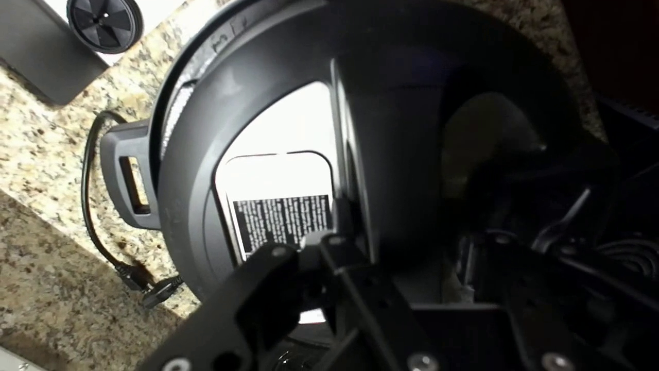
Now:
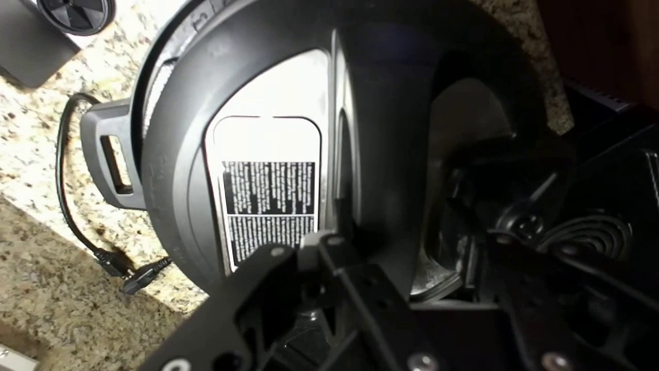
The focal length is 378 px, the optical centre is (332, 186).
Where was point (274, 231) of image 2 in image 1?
hidden
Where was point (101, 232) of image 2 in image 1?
[122, 245]
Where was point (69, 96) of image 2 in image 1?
[95, 113]
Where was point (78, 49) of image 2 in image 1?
[106, 67]
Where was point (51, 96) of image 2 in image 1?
[78, 113]
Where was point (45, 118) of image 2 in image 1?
[72, 134]
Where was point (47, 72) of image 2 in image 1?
[75, 90]
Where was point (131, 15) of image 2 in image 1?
[156, 35]
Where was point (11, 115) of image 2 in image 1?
[40, 131]
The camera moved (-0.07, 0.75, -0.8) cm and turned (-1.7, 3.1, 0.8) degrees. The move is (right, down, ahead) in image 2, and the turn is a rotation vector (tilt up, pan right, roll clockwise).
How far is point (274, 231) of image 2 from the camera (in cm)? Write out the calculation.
Same point in image 1: hidden, so can't triangulate
Estimated depth ≈ 18.6 cm
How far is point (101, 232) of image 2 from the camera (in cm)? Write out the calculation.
Same point in image 1: (122, 245)
Lens distortion: small
With the camera's turn undone = (122, 245) rotated by (1.7, -3.1, -0.8) degrees = (96, 238)
Parallax in y = 238 − 232 = 6 px, too small to triangulate
Estimated depth ≈ 47.3 cm
